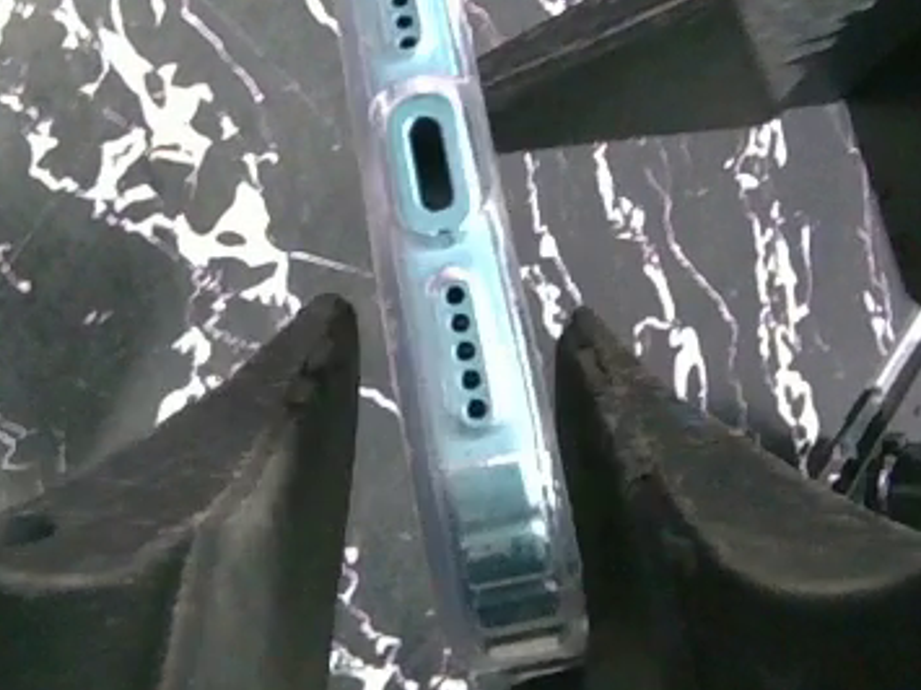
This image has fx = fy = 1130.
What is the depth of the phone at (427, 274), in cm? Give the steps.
True size: about 1.5 cm
Endpoints: (377, 284), (514, 258)
Size in the image = sqrt((514 - 377)^2 + (284 - 258)^2) = 139 px
Depth = focal length * true size / size in the image = 1130 * 1.5 / 139 = 12.2 cm
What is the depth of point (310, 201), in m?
0.309
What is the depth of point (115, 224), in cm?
26.6
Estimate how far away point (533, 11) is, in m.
0.384
